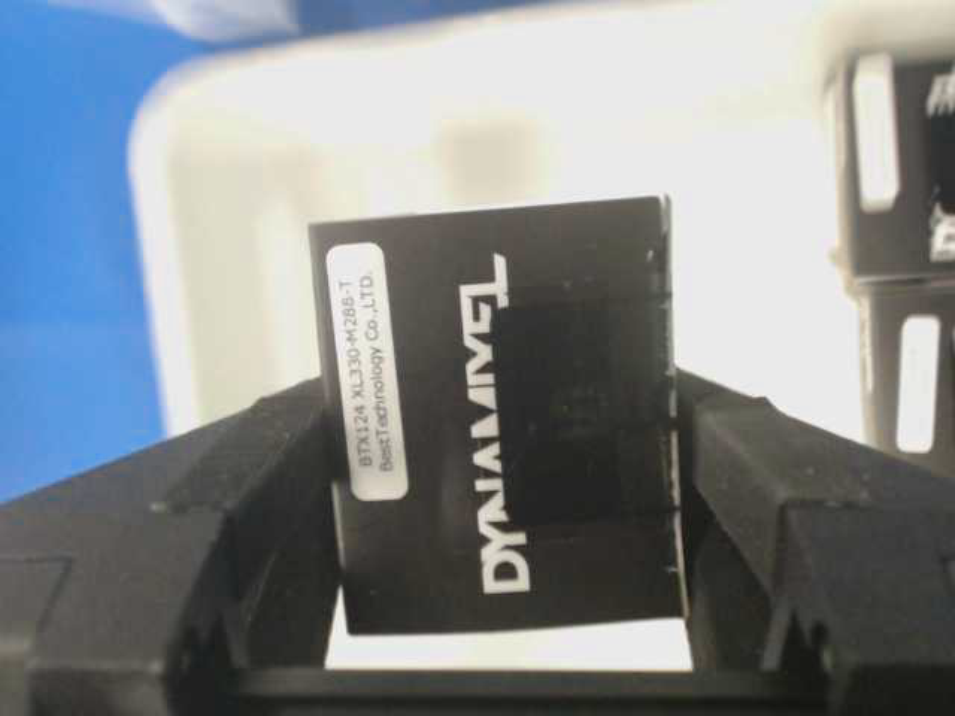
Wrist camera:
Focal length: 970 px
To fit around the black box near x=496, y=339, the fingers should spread 4.6 centimetres.
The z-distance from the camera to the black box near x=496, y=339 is 12.8 centimetres.
